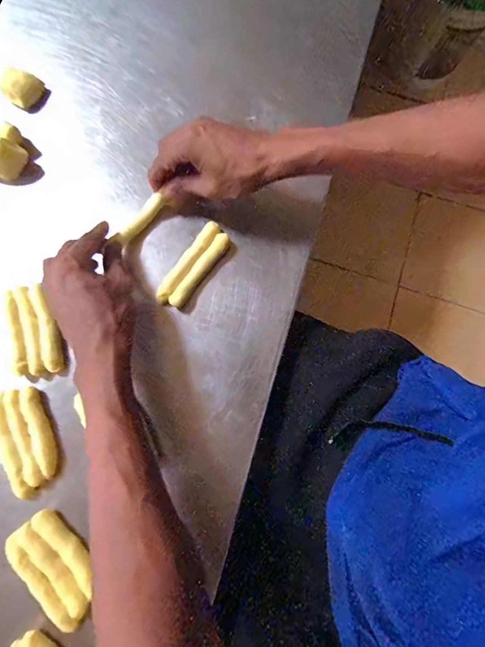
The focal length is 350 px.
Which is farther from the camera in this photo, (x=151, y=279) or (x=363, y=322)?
(x=363, y=322)

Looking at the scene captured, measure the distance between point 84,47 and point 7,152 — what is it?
19.4 centimetres

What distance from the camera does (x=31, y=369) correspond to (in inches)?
14.85

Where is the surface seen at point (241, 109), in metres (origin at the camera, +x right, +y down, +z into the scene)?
(-0.001, -0.280, 0.457)

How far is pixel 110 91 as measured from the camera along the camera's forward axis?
0.452m

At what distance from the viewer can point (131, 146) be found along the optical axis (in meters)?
0.445

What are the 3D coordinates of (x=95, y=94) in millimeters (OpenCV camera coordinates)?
(-192, -300, 451)

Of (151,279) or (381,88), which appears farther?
(381,88)

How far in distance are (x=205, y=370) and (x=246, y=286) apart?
108mm

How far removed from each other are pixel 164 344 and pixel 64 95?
0.359m

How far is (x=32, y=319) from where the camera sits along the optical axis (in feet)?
1.263

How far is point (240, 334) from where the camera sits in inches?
16.09

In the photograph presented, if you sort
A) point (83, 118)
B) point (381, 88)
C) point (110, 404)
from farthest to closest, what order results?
point (381, 88)
point (83, 118)
point (110, 404)

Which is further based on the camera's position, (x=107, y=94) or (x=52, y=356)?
(x=107, y=94)

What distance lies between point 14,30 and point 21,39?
0.058 ft

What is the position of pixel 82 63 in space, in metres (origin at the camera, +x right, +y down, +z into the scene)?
(-0.214, -0.347, 0.458)

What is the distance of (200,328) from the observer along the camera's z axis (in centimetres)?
40.4

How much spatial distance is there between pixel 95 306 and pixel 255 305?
179 millimetres

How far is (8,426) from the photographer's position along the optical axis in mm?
366

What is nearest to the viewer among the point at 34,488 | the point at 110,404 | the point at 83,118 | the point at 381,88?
the point at 110,404

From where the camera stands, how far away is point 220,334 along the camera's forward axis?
1.334 feet

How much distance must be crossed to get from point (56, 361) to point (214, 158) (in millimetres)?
270

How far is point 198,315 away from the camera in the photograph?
405 mm
